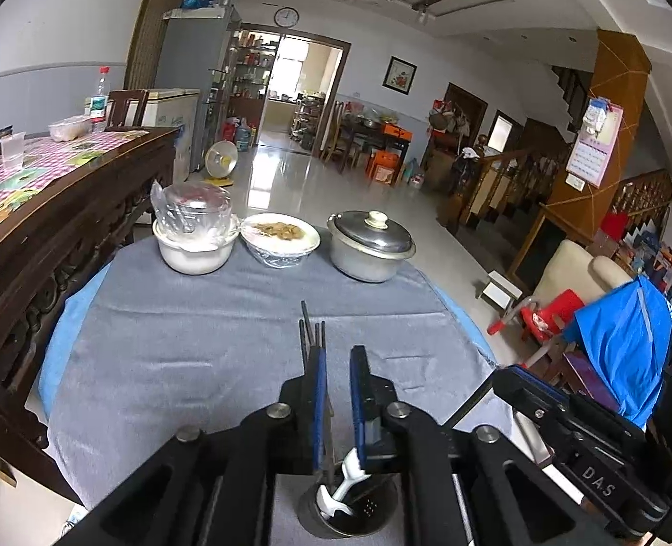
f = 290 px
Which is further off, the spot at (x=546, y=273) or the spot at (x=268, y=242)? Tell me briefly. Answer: I think the spot at (x=546, y=273).
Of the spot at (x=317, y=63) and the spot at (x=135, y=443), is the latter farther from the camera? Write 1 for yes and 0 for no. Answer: 0
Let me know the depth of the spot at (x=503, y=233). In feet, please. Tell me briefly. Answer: The spot at (x=503, y=233) sits about 9.4 ft away.
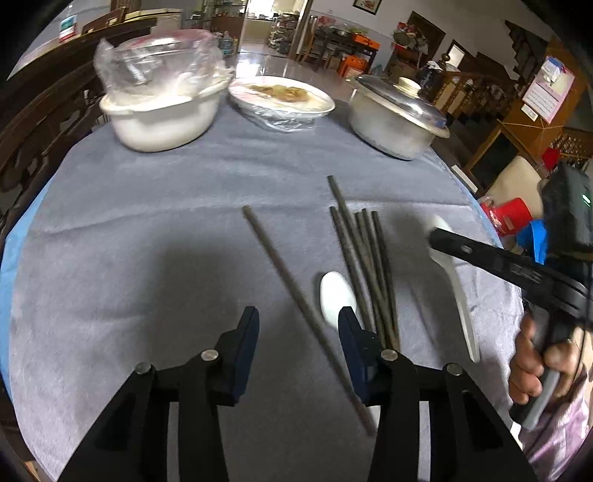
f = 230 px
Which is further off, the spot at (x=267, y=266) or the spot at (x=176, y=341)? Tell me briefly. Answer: I think the spot at (x=267, y=266).
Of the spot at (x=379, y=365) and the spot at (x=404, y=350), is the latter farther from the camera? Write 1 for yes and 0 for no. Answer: 1
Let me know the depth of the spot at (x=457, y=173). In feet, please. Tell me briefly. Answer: The spot at (x=457, y=173) sits about 4.9 ft away.
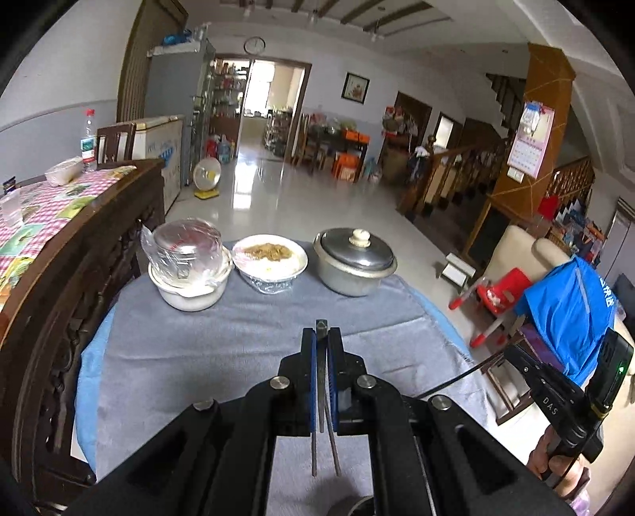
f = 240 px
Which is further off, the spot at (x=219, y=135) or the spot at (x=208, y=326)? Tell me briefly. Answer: I think the spot at (x=219, y=135).
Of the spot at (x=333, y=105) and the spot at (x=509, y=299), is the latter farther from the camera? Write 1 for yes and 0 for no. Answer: 0
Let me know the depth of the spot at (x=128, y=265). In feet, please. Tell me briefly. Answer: The spot at (x=128, y=265) sits about 1.7 ft away.
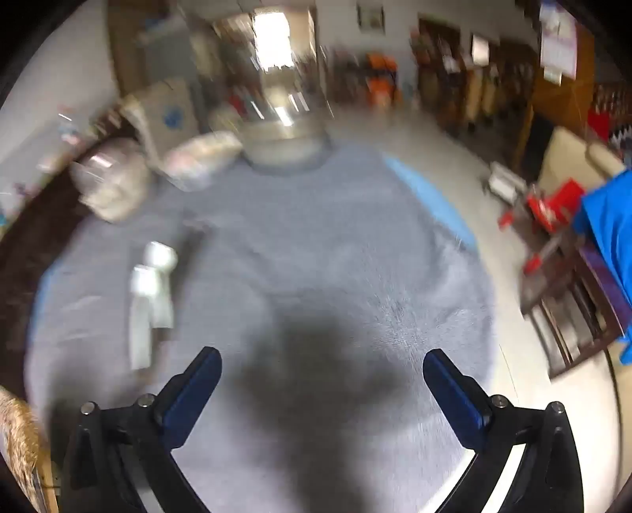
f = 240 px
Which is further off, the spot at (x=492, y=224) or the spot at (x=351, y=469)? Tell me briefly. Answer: I think the spot at (x=492, y=224).
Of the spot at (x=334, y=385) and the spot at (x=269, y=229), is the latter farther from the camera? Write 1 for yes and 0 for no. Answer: 1
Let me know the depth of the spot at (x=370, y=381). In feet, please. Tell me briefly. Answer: The spot at (x=370, y=381) sits about 0.7 ft away.
